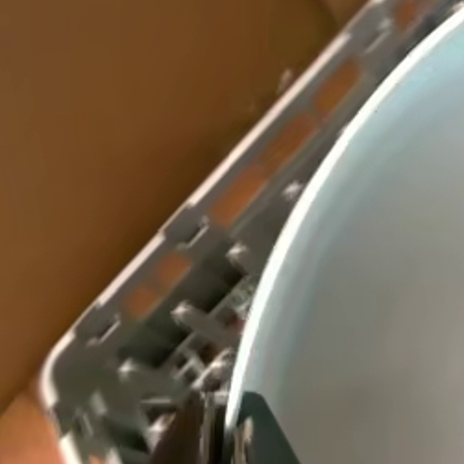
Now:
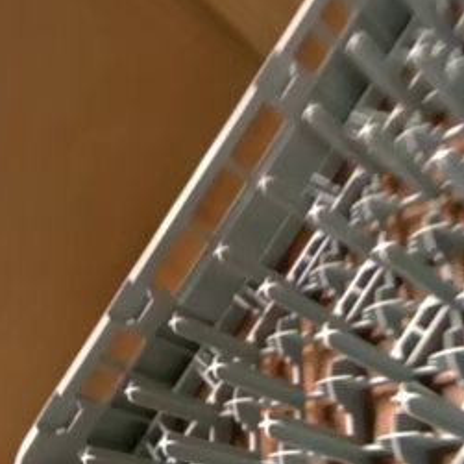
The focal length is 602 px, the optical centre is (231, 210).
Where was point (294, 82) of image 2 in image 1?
[383, 38]
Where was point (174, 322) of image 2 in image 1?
[233, 252]
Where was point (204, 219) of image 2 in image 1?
[266, 161]
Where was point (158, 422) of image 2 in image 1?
[184, 347]
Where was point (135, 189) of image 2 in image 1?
[184, 120]
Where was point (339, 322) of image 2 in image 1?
hidden
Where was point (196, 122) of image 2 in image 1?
[254, 64]
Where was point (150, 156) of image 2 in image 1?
[204, 89]
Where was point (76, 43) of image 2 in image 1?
out of view
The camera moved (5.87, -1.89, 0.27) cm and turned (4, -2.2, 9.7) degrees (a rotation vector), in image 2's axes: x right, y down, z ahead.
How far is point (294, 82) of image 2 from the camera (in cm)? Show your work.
Same point in image 1: (383, 38)
Lens distortion: small
With the camera's turn undone = (383, 38) rotated by (-4, 2.2, -9.7) degrees = (377, 56)
Disparity in x = 377 − 294 = 83 px
Pixels from centre = 377 − 231 = 146 px
Depth = (focal length × move right − pixels from centre × move ahead) ÷ disparity = (602 × 5.87 − 146 × 0.27) ÷ 83 = (3533.74 − 39.42) ÷ 83 = 3494.32 ÷ 83 = 42.1 cm
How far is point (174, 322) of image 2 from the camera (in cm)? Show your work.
Same point in image 1: (233, 252)
Lens distortion: small
With the camera's turn undone = (233, 252) rotated by (-4, 2.2, -9.7) degrees = (267, 291)
Disparity in x = 267 − 174 = 93 px
Pixels from centre = 267 − 231 = 36 px
Depth = (focal length × move right − pixels from centre × move ahead) ÷ disparity = (602 × 5.87 − 36 × 0.27) ÷ 93 = (3533.74 − 9.72) ÷ 93 = 3524.02 ÷ 93 = 37.9 cm
